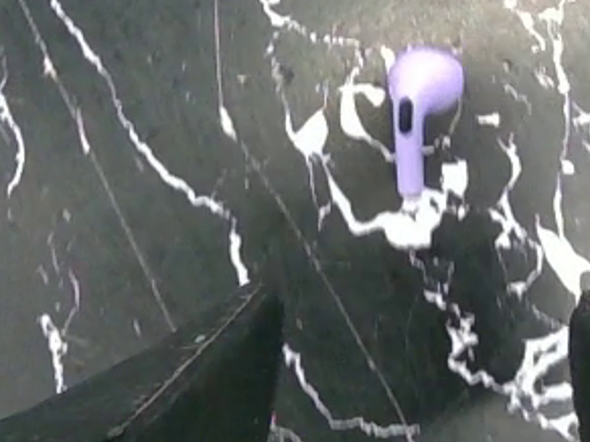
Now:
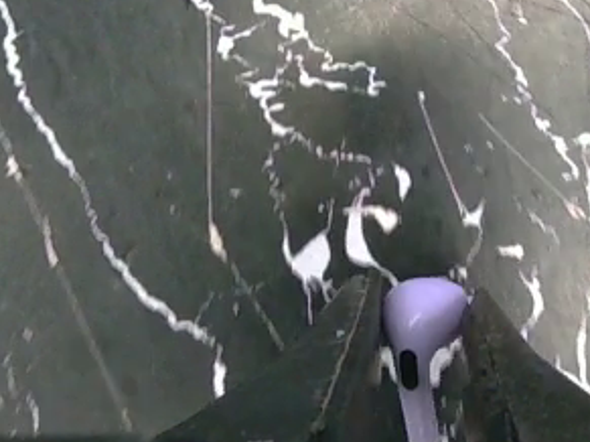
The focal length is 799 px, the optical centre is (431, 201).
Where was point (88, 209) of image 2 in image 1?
[114, 100]
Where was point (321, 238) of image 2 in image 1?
[319, 115]
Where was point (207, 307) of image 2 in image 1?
[222, 183]
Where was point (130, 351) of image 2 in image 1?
[156, 226]
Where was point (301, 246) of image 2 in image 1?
[301, 124]
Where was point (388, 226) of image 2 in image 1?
[377, 101]
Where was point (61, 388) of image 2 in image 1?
[97, 262]
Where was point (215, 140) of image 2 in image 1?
[222, 32]
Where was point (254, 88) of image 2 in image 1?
out of view
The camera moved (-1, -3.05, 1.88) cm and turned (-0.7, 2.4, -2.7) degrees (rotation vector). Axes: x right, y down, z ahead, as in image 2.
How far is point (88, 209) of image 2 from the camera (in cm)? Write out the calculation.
Same point in image 1: (114, 100)
Lens distortion: small
Without the rotation = (114, 100) rotated by (0.7, -2.4, 2.7) degrees = (79, 72)
Disparity in y = 72 − 209 = -137 px
Pixels from centre = 72 − 201 = -129 px
Depth = (focal length × move down − pixels from centre × move ahead) / disparity = (799 × (-3.05) − (-129) × 1.88) / (-137) = (-2436.95 − (-242.52)) / (-137) = -2194.43 / (-137) = 16.0 cm
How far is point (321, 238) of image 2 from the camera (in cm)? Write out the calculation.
Same point in image 1: (319, 115)
Lens distortion: small
Without the rotation = (319, 115) rotated by (0.7, -2.4, 2.7) degrees = (289, 98)
Disparity in y = 98 − 238 = -140 px
Pixels from centre = 98 − 201 = -103 px
Depth = (focal length × move down − pixels from centre × move ahead) / disparity = (799 × (-3.05) − (-103) × 1.88) / (-140) = (-2436.95 − (-193.64)) / (-140) = -2243.31 / (-140) = 16.0 cm
